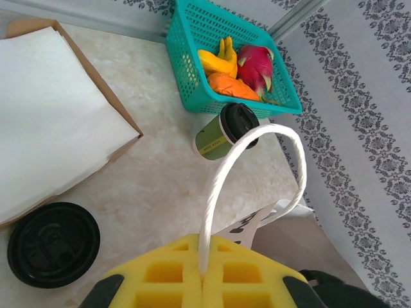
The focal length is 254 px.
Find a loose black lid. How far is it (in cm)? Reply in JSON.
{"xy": [53, 244], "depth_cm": 28.6}
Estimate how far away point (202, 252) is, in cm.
7.5
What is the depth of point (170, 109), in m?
0.512
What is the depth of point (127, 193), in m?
0.388
